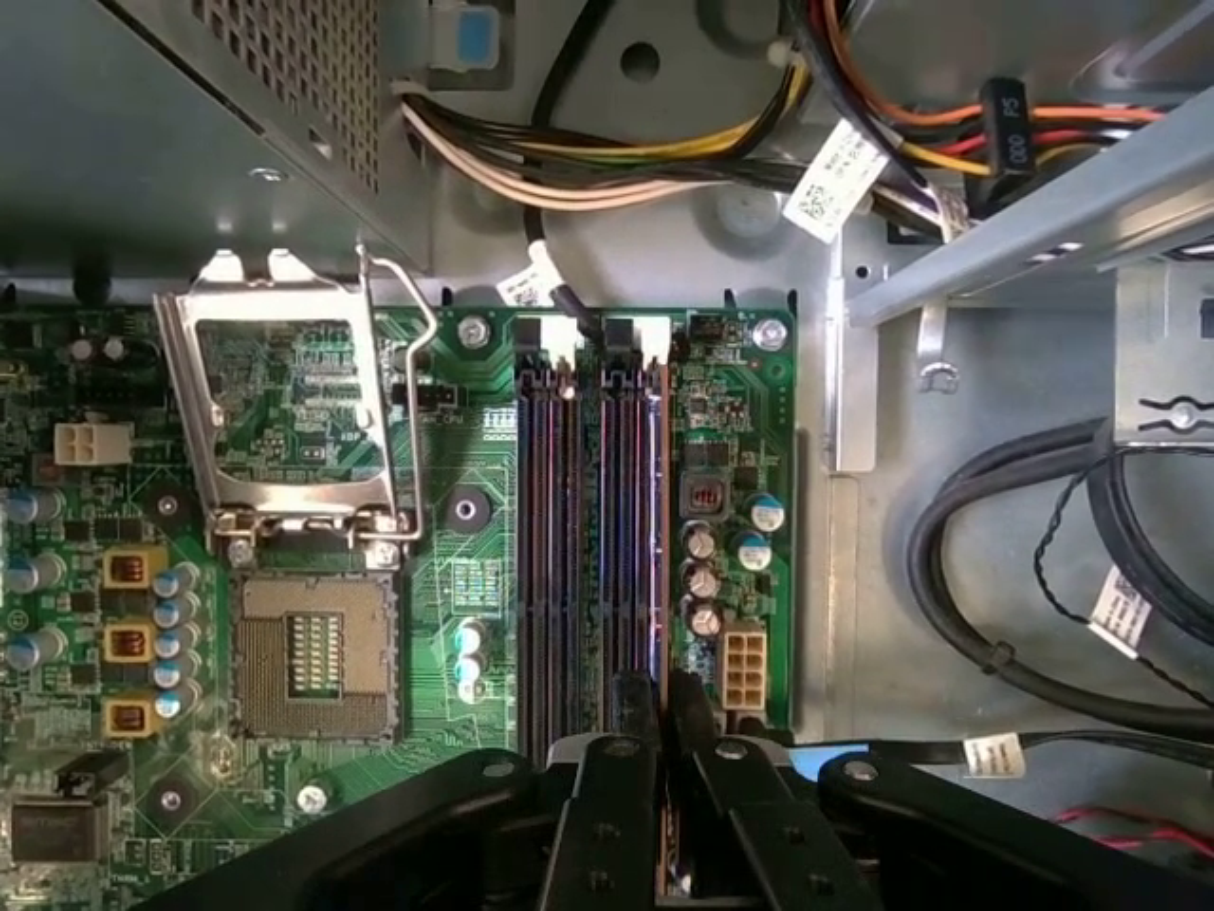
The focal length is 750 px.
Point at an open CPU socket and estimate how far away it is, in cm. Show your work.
Pixel: (313, 655)
Edges: (314, 577), (314, 737)
Size in the image = 737 - 577 = 160 px
True size ≈ 4.0 cm
Distance = focal length · true size / size in the image = 750 · 4.0 / 160 = 18.8 cm
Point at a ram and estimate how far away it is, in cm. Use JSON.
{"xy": [659, 551], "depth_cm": 17.6}
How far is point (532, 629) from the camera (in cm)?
18.2
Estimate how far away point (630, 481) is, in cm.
17.5
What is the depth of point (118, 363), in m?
0.184
